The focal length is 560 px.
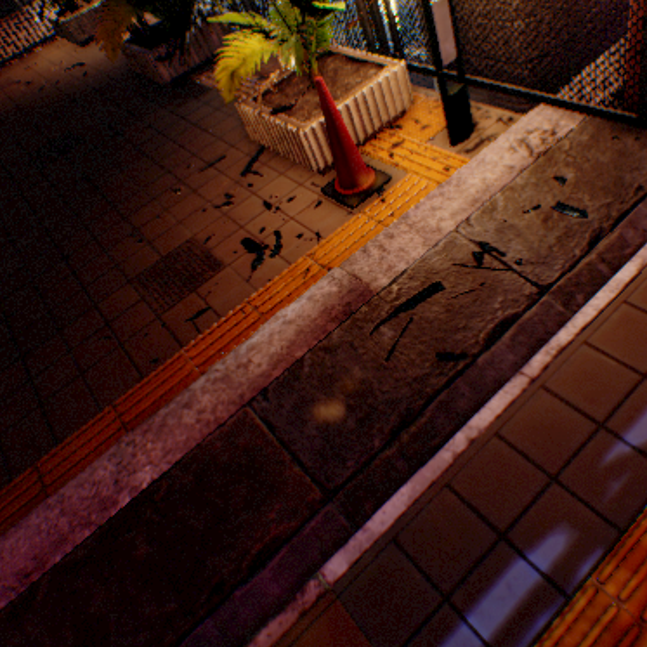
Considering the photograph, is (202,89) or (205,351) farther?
(202,89)

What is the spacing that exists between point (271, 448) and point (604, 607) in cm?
159

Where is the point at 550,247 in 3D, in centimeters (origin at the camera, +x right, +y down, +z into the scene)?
(134, -46, 319)

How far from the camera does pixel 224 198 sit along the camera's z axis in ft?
14.9

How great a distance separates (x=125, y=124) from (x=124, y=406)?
413cm

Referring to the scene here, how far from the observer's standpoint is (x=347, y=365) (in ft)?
10.0

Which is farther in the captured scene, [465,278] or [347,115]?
[347,115]

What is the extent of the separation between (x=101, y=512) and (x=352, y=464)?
1275mm

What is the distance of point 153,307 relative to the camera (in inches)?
155

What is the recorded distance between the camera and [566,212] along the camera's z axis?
328 centimetres

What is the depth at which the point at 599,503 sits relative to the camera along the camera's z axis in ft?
7.76

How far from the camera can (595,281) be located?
3052 mm

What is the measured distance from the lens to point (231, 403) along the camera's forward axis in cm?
307

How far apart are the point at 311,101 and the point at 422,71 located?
1120 mm

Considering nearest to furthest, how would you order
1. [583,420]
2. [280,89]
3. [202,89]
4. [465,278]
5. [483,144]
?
[583,420]
[465,278]
[483,144]
[280,89]
[202,89]

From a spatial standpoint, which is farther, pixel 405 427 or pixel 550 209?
pixel 550 209

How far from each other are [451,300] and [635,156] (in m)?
1.61

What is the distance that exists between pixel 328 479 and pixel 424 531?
0.51 meters

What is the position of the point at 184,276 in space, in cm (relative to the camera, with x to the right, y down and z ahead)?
(-99, -35, 405)

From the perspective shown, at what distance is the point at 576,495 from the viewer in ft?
7.92

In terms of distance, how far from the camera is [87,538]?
9.35ft

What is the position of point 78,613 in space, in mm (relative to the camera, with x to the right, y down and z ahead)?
(-1100, 1297, 2694)

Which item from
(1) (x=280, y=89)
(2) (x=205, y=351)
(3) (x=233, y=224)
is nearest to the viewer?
(2) (x=205, y=351)
